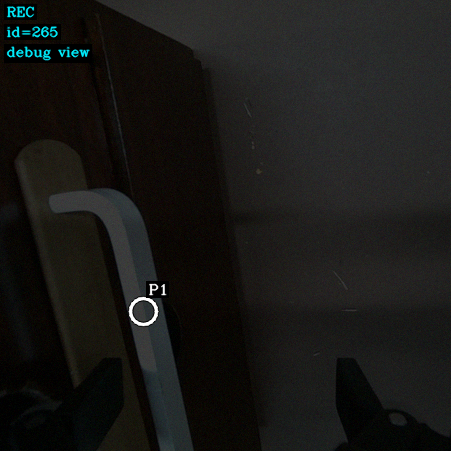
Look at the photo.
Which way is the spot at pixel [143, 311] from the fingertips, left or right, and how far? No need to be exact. Something like 3 centimetres left.
